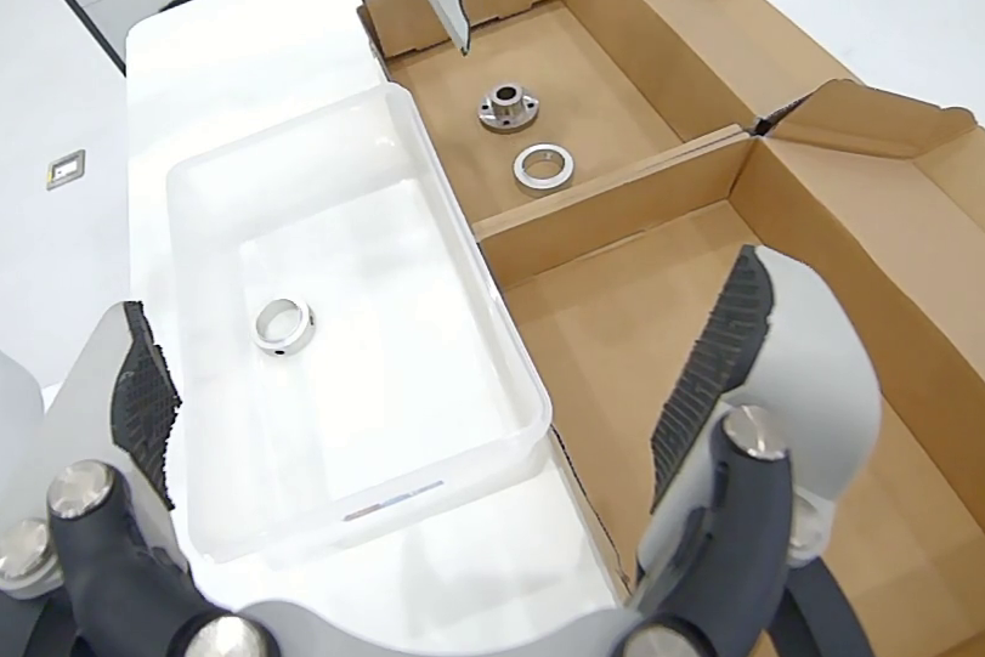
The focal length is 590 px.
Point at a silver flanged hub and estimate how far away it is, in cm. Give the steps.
Location: (505, 111)
Opposite edges: (479, 108), (538, 108)
Size in pixels = 538 - 479 = 59 px
Actual size ≈ 5.4 cm
Distance from the camera = focal length · actual size / size in pixels = 590 · 5.4 / 59 = 54.0 cm
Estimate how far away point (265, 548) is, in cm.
29.9
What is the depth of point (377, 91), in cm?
45.9
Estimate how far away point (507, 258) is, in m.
0.419
